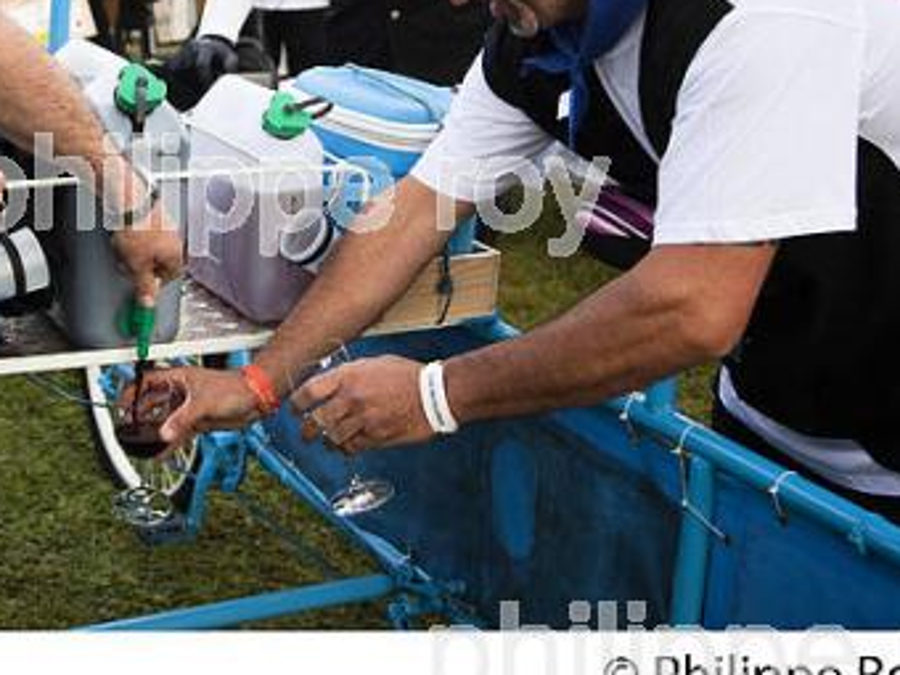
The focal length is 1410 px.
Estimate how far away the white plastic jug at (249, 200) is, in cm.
216.4
